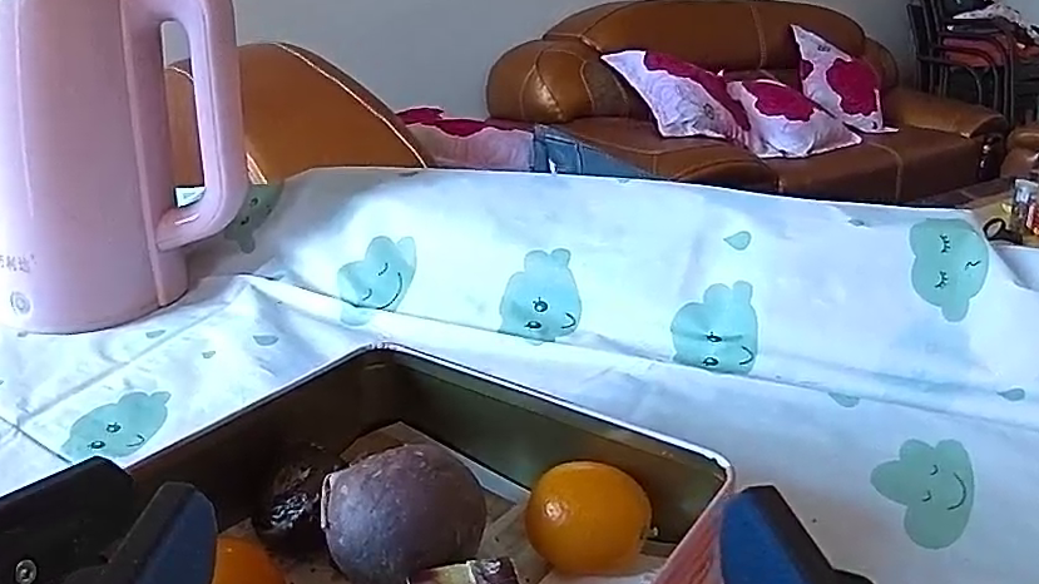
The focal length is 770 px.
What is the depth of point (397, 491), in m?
0.21
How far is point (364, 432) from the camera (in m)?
0.30
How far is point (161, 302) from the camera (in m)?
0.45
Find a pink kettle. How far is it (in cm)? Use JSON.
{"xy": [80, 152], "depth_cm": 39.5}
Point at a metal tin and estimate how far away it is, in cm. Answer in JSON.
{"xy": [557, 409], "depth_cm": 25.1}
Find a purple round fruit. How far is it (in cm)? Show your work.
Position in the image: (402, 518)
Endpoints: (331, 560), (465, 461)
Size in pixels = sqrt((465 - 331)^2 + (560 - 461)^2) = 167 px
True size ≈ 4.9 cm
Depth = focal length * true size / size in pixels = 770 * 4.9 / 167 = 22.6 cm
